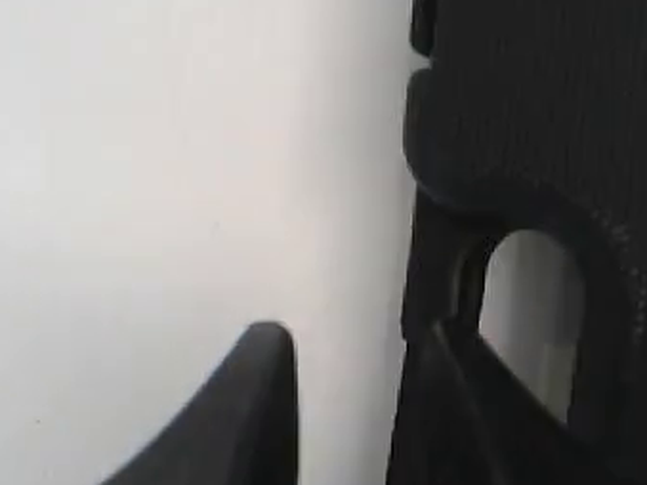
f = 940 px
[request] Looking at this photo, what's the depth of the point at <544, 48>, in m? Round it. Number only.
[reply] 0.15
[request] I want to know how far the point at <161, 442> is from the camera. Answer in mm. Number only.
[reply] 90
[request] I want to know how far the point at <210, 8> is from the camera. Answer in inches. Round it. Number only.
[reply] 9
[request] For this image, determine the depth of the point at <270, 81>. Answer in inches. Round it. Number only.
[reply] 9
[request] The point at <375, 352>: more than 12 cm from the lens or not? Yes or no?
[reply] yes
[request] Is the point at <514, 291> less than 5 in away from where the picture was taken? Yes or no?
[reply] no
